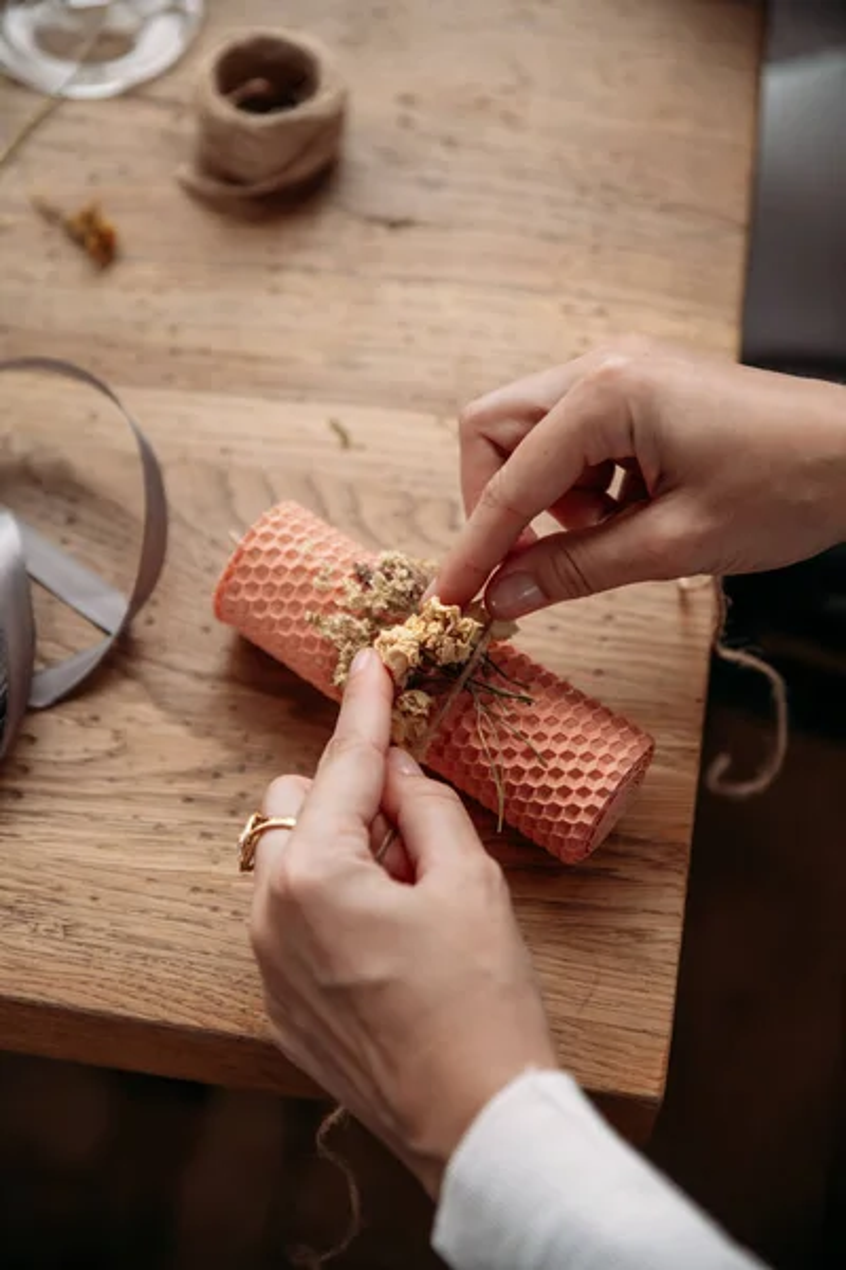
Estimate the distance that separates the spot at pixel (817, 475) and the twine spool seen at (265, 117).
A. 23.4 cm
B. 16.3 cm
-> A
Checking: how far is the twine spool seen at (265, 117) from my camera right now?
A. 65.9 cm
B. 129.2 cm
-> A
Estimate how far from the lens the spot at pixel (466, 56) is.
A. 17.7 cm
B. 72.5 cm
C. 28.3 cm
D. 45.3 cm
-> B
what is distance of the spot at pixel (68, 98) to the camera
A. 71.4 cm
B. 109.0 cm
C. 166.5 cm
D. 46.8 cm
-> A
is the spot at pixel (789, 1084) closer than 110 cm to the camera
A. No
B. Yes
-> B
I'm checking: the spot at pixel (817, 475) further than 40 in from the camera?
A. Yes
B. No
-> B
